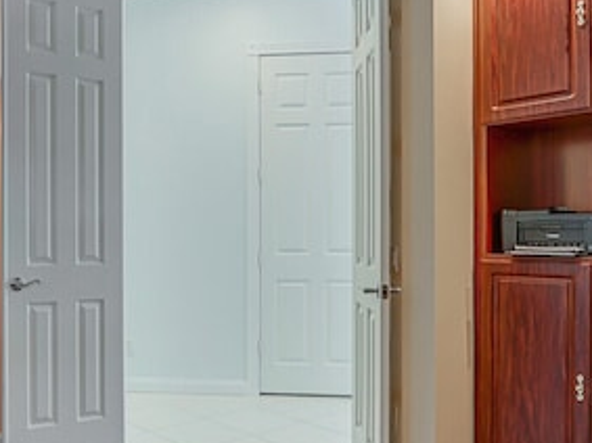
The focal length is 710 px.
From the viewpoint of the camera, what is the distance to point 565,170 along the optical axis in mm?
3153

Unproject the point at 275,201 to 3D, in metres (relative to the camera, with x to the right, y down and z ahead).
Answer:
(-0.16, -0.14, 4.86)

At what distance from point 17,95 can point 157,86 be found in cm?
177

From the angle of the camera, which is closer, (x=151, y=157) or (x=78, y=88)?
(x=78, y=88)

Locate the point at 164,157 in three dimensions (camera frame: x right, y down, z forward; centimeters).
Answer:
(-91, -44, 480)

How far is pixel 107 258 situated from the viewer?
3.40 m

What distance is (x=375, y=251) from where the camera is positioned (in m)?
2.98

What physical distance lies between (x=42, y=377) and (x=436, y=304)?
5.78 feet

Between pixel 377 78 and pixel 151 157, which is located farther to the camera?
pixel 151 157

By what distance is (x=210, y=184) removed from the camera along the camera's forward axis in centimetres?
483

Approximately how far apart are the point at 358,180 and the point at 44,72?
1.53m

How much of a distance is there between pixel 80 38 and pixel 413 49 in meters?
1.53

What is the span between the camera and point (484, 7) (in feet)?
10.1

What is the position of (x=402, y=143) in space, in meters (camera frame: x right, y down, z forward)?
(0.42, -0.33, 3.09)

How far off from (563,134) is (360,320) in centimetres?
114

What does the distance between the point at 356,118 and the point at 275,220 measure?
1.66 meters

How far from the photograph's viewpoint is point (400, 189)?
312 cm

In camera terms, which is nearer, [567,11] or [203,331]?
[567,11]

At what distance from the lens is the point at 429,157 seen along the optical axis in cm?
295

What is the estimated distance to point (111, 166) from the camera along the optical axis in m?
3.41

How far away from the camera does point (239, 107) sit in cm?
482
